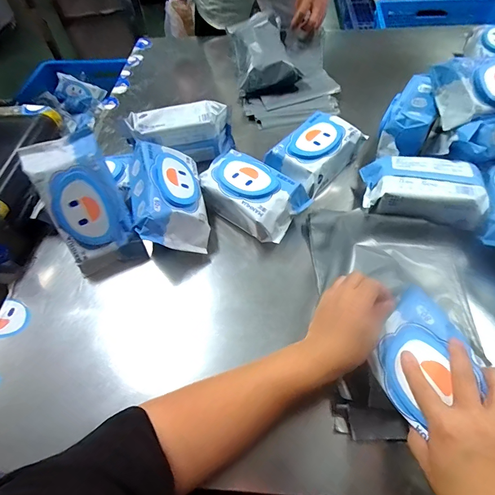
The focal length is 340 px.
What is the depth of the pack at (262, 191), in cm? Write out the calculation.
Edge pixels: (200, 173), (287, 230)
Real size ~ 17.7 cm
Apparent size = sqrt((287 - 200)**2 + (230 - 173)**2) = 104 px
Depth = focal length * real size / apparent size = 340 * 17.7 / 104 = 57.9 cm
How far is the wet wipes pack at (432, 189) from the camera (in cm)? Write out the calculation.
Edge pixels: (359, 174), (489, 199)
Real size ~ 21.6 cm
Apparent size = sqrt((489 - 359)**2 + (199 - 174)**2) = 132 px
Depth = focal length * real size / apparent size = 340 * 21.6 / 132 = 55.6 cm
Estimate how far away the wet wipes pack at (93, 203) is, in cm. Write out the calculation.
Edge pixels: (52, 141), (119, 265)
Real size ~ 21.4 cm
Apparent size = sqrt((119 - 52)**2 + (265 - 141)**2) = 141 px
Depth = focal length * real size / apparent size = 340 * 21.4 / 141 = 51.6 cm
